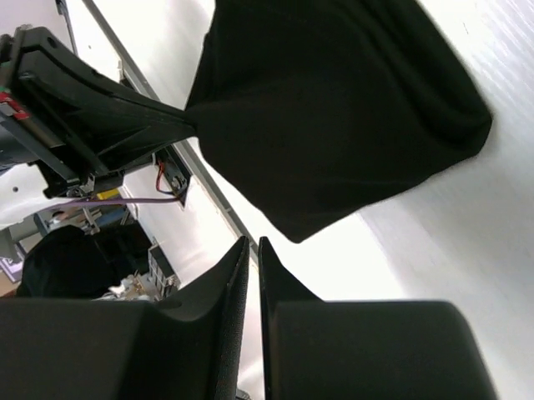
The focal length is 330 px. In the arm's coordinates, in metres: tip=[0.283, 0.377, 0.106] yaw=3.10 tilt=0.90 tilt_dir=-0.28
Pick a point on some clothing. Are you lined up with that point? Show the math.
Clothing: pixel (334, 108)
Spot straight below the gripper: (371, 174)
Offset right in the picture ~ -0.033 m
Offset up in the picture ~ 0.028 m
Picture right, in the arm's axes = (cos(yaw), sin(yaw)) = (cos(3.10), sin(3.10)) = (-0.999, 0.042)
Picture up, in the arm's axes = (-sin(yaw), cos(yaw)) = (-0.042, -0.999)
Move = offset right * picture right + offset up * picture up = -0.033 * (-0.999, 0.042) + 0.028 * (-0.042, -0.999) = (0.032, -0.029) m
Goal = tip + move = (0.283, 0.377) + (0.032, -0.029) = (0.315, 0.348) m
Distance to move = sqrt(0.032**2 + (-0.029)**2) = 0.043 m
Lined up (within 0.02 m)? 0.043 >= 0.02, so no
